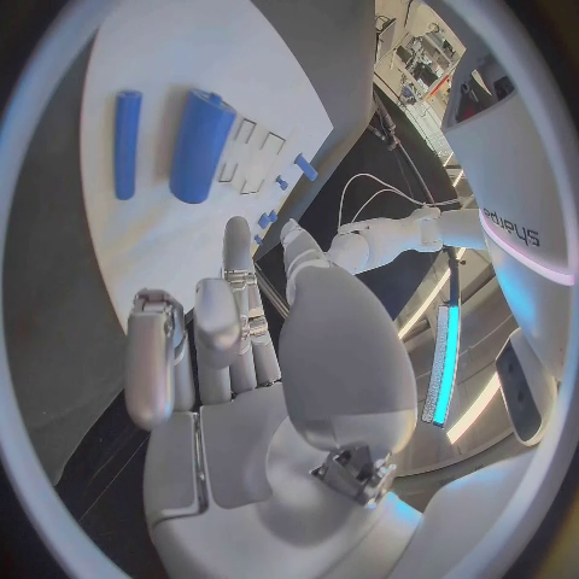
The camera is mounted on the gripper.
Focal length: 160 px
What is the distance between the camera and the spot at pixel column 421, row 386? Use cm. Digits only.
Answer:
179.4
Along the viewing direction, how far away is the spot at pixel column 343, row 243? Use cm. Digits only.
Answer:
38.3
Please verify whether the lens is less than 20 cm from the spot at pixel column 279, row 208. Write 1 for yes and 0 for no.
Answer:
0
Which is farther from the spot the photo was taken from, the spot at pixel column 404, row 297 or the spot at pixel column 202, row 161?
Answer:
spot at pixel column 404, row 297
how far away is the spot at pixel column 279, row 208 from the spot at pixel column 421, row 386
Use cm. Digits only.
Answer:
288.2
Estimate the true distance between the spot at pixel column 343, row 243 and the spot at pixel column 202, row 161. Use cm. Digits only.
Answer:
35.9
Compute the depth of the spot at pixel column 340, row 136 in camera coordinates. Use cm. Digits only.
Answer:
36.3
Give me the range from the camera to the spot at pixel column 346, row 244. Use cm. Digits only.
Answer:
37.9
